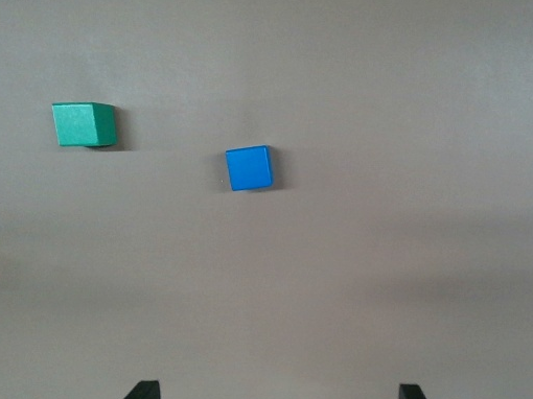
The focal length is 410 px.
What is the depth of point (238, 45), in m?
0.499
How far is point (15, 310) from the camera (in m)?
0.588
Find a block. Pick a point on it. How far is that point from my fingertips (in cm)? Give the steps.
Where the fingertips would meet: at (284, 393), depth ≈ 16.4 cm
Block: at (84, 123), depth ≈ 47.3 cm
Forward = object depth − fingertip depth = 47.3 − 16.4 = 30.9 cm
Right of the fingertips ≈ -25.6 cm
Down from the fingertips ≈ -20.4 cm
Distance = √(forward² + right² + down²) = √(30.9² + (-25.6)² + (-20.4)²) = 45.0 cm
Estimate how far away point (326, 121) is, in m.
0.525
